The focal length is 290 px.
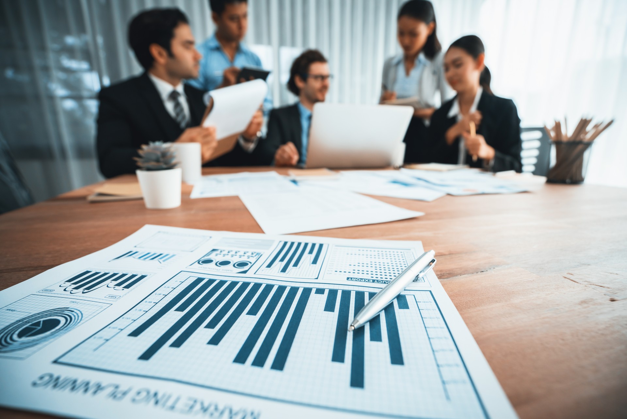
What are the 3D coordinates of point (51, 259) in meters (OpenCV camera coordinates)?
(-0.30, 0.06, 0.33)

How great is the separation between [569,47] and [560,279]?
102 inches

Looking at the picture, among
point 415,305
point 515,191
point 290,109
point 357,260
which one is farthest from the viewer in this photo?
point 290,109

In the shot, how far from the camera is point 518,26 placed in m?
2.37

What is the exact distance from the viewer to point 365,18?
2621mm

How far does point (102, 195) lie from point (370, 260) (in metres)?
0.61

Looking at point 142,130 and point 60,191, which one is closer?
point 142,130

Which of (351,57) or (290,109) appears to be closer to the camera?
(290,109)

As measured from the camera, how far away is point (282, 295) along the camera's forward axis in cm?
25

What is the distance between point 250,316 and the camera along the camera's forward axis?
0.22 metres

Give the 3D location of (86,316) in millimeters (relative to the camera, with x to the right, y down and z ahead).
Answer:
(-169, 79, 218)

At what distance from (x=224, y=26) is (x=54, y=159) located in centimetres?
159

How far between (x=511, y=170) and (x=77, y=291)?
126 centimetres

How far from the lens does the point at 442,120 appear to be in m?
1.59

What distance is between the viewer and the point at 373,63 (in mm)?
2711

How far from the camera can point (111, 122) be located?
1128 mm

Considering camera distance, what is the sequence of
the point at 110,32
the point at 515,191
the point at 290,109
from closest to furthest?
the point at 515,191
the point at 290,109
the point at 110,32

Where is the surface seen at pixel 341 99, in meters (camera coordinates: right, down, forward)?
(0.26, -1.02, 2.74)

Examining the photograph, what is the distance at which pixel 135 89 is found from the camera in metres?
1.20

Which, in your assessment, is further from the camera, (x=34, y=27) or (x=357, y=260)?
(x=34, y=27)

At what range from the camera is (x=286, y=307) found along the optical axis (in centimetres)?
23

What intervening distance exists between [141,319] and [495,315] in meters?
0.27

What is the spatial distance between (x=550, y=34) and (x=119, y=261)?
9.67 ft
